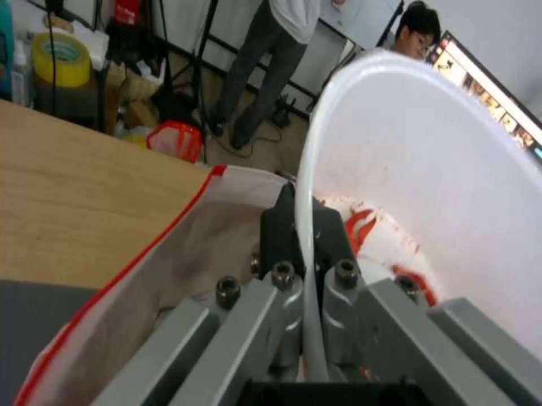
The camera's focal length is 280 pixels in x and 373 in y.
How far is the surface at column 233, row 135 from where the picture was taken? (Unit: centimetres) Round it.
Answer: About 223 cm.
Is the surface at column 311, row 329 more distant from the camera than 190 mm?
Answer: No.
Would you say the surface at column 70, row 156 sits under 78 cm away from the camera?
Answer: Yes.
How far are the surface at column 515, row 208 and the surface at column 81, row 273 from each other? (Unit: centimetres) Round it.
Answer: About 49 cm.
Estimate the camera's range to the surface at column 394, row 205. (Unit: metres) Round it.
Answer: About 0.24 m.
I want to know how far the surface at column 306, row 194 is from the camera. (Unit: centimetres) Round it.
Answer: About 13 cm.
